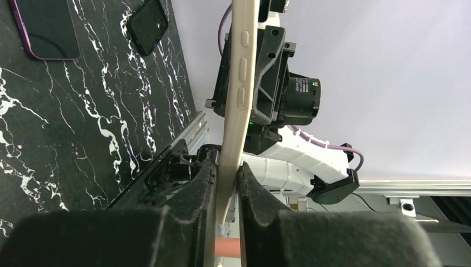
Question: how far is the phone at (x=43, y=16) away from the gripper tips
A: 15.0 cm
B: 31.5 cm
Answer: B

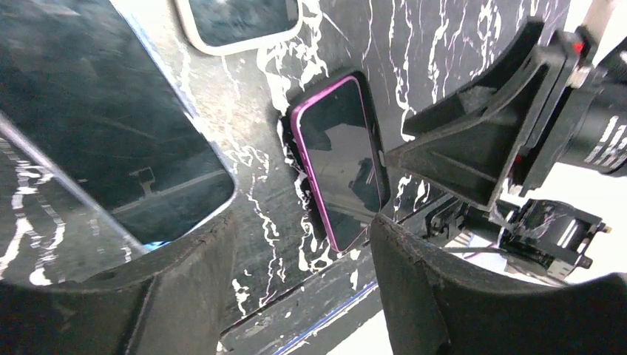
Question: how far is the phone at (x=229, y=26) away from the gripper tips
A: 1.5 cm
B: 3.0 cm
C: 6.0 cm
D: 12.0 cm
Answer: D

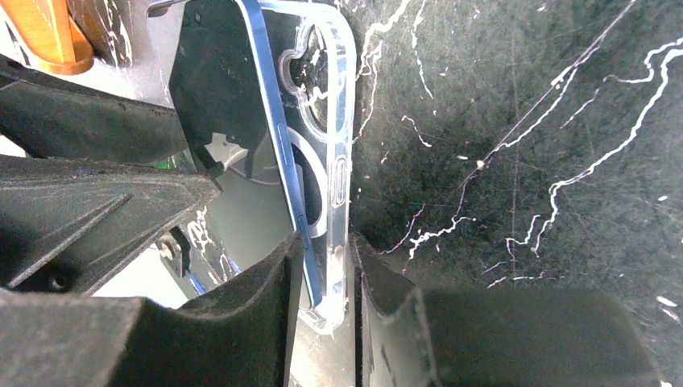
Question: how far is the phone at (x=224, y=88) away from the gripper tips
A: 7.7 cm
B: 3.9 cm
Answer: A

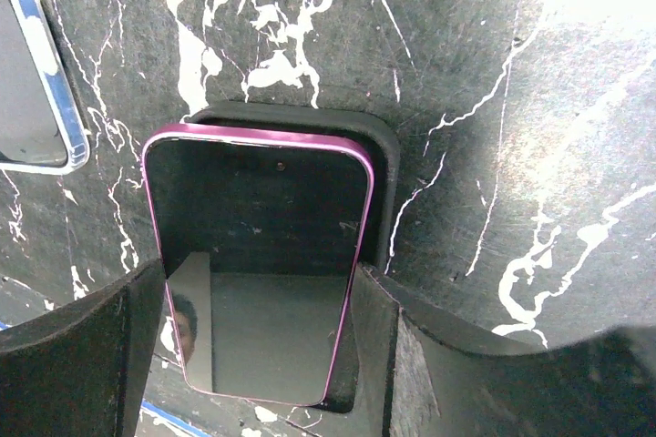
Question: how far is the phone at (x=260, y=193) away from the gripper tips
A: 3.5 cm
B: 2.0 cm
Answer: A

